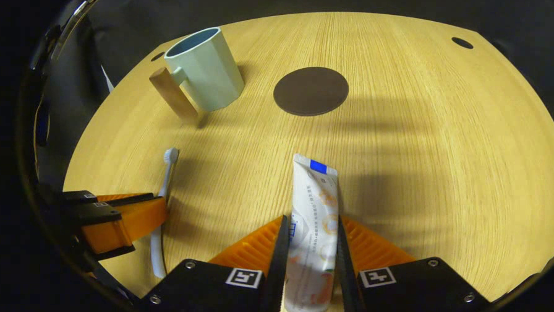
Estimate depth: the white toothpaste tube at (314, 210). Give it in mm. About 129mm.
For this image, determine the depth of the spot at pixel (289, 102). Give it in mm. It's about 216mm away.
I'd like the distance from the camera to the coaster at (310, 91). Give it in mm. 217mm or so.
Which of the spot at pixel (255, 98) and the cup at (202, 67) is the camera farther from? The spot at pixel (255, 98) lies farther out.
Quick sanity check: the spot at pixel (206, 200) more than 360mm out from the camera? no
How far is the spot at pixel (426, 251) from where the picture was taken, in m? 0.107m, roughly.
